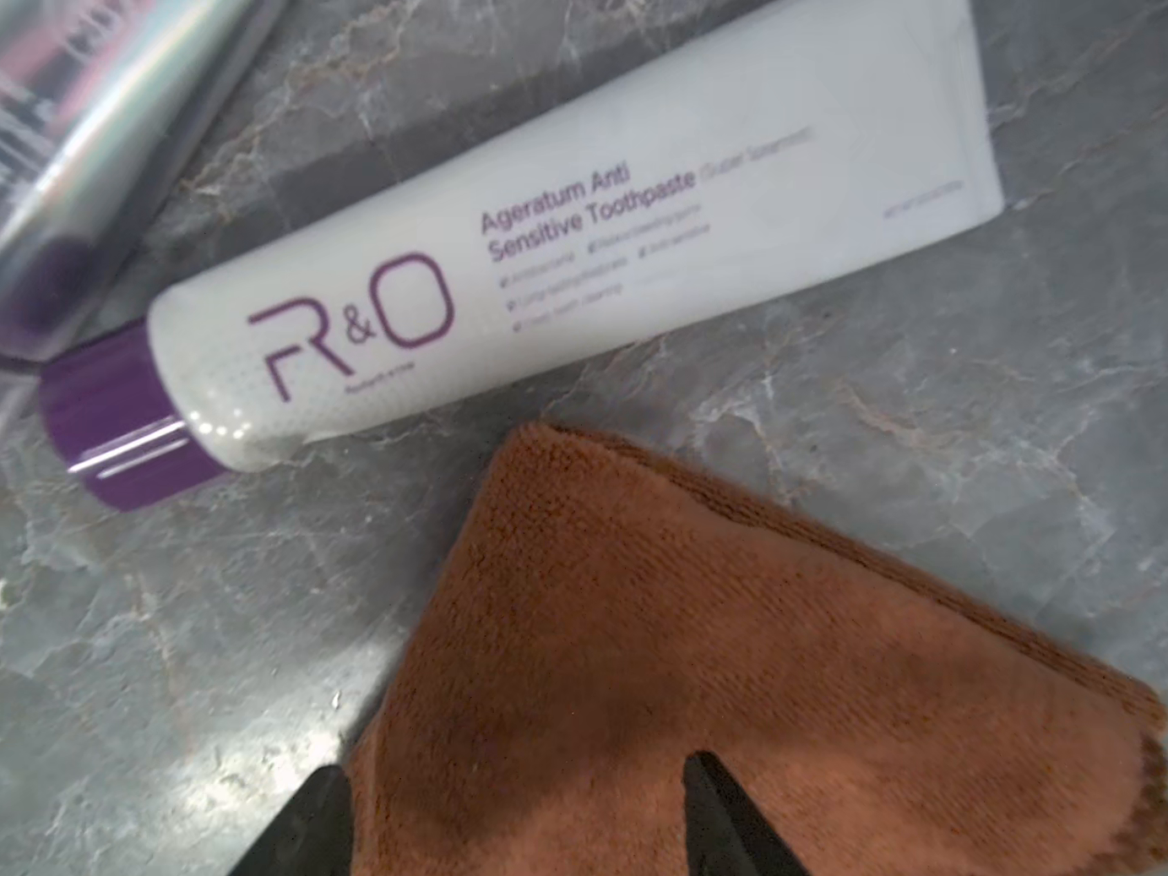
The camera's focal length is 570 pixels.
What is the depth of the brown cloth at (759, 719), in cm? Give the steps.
True span ≈ 17.7 cm
Endpoints: (374, 719), (1165, 719)
Span in the image = 1165 - 374 = 791 px
Depth = focal length · true span / span in the image = 570 · 17.7 / 791 = 12.8 cm
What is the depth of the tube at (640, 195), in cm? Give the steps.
True span ≈ 16.2 cm
Endpoints: (41, 403), (981, 78)
Span in the image = √((981 - 41)² + (403 - 78)²) = 995 px
Depth = focal length · true span / span in the image = 570 · 16.2 / 995 = 9.3 cm
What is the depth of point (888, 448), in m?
0.123
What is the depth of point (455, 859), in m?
0.121
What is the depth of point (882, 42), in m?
0.090
